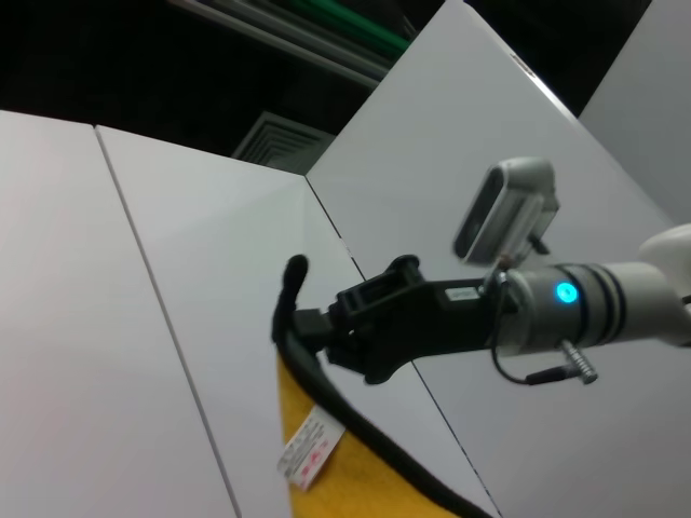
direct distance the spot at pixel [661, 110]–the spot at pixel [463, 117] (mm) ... 532
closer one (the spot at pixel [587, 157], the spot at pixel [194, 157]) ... spot at pixel [587, 157]
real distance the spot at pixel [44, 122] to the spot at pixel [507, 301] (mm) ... 661
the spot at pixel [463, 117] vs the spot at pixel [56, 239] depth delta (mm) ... 233
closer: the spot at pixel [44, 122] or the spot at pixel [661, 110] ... spot at pixel [44, 122]
